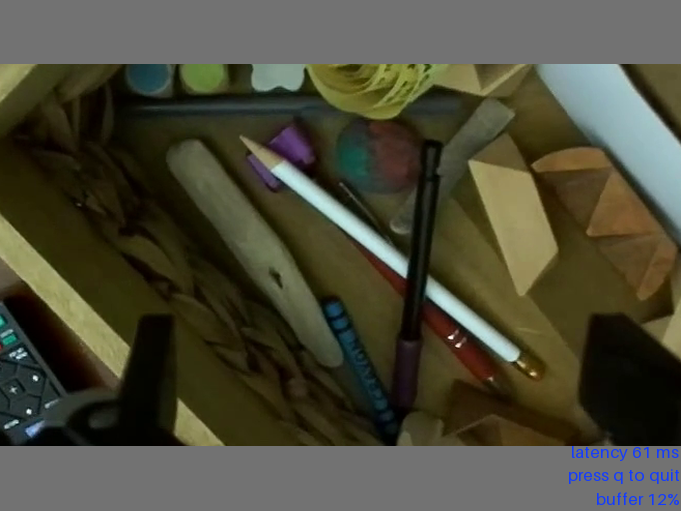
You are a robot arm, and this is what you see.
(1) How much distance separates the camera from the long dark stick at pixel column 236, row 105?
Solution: around 31.3 centimeters
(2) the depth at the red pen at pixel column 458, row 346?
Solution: around 35.3 centimeters
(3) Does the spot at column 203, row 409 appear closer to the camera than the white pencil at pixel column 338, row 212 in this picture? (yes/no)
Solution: yes
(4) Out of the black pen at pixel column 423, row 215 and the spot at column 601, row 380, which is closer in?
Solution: the spot at column 601, row 380
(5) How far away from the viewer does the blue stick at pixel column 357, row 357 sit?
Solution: around 35.6 centimeters
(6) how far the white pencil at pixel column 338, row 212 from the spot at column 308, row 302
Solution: around 4.4 centimeters
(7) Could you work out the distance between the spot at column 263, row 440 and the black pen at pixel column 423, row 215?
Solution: around 11.1 centimeters
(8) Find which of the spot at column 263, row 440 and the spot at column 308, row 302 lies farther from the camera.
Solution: the spot at column 308, row 302
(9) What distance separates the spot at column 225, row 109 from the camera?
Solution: around 31.3 centimeters
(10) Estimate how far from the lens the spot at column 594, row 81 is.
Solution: around 28.0 centimeters
